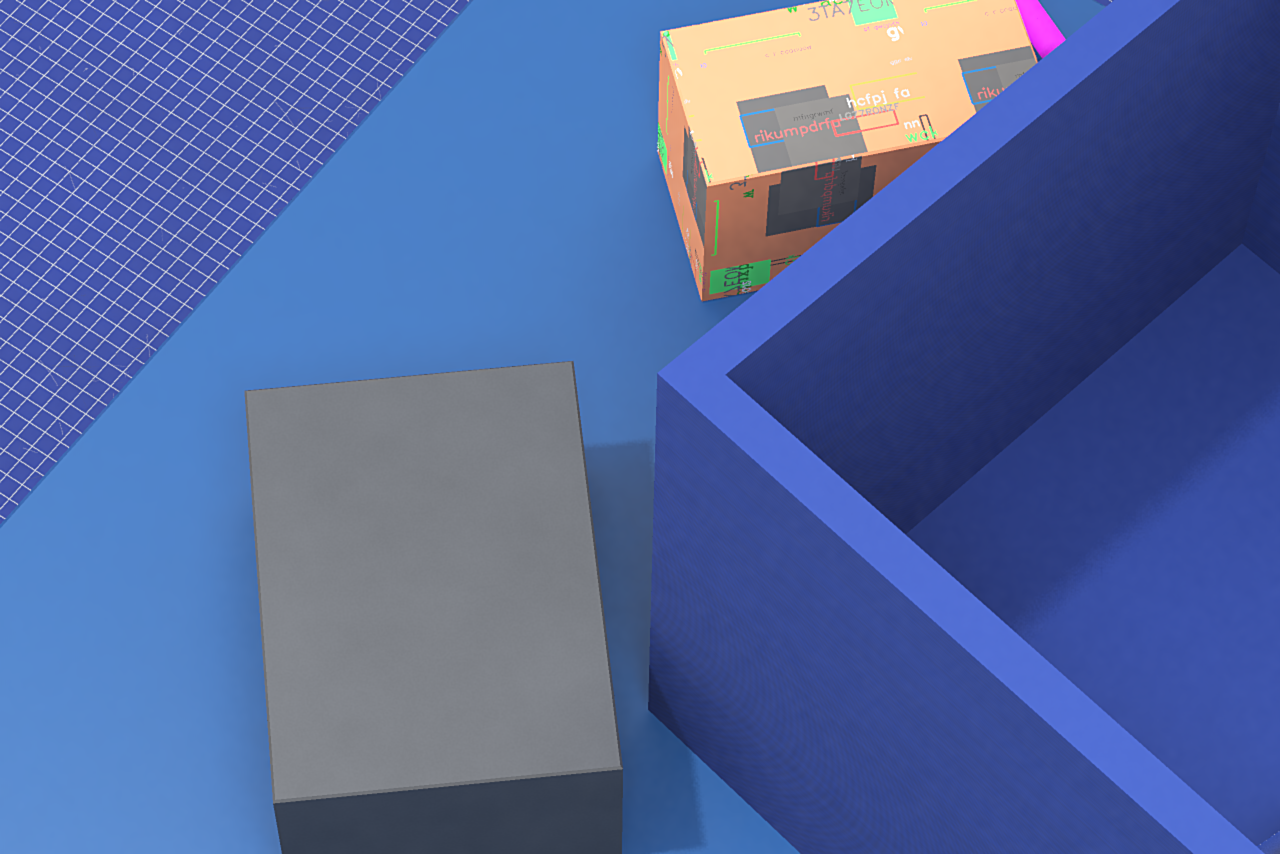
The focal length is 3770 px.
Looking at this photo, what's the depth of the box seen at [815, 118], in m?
About 1.31 m
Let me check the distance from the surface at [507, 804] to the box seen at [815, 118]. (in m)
About 0.27 m
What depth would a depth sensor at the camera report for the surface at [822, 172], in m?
About 1.31 m
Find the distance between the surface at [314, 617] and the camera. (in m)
About 1.22 m
